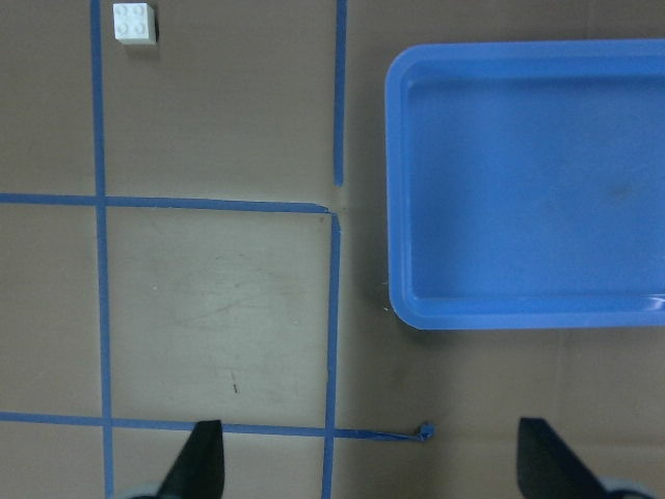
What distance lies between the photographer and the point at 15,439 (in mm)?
525

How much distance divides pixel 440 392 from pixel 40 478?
1.469 ft

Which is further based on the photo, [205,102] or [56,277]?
[56,277]

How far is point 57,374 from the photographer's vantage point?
0.516 meters

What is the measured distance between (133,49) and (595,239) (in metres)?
0.483

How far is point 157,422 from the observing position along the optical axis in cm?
51.9

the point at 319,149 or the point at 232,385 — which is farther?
the point at 232,385

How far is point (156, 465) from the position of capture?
0.526 meters

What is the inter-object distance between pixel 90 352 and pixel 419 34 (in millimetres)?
458

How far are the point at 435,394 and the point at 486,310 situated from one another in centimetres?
10.7

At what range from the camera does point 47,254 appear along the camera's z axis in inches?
19.33

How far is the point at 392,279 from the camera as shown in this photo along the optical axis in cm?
45.5

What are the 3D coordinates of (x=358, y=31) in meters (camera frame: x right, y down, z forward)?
(0.017, -0.199, 0.447)

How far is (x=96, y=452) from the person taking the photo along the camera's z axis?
0.526 metres

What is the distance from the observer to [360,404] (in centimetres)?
51.2

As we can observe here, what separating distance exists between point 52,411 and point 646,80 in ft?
2.252

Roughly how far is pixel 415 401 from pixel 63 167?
0.425 meters

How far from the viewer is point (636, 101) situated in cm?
45.6

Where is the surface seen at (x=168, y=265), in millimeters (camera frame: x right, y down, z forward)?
(-174, 18, 492)

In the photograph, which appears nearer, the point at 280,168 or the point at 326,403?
the point at 280,168

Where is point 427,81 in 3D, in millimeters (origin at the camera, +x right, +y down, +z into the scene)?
(80, -155, 452)
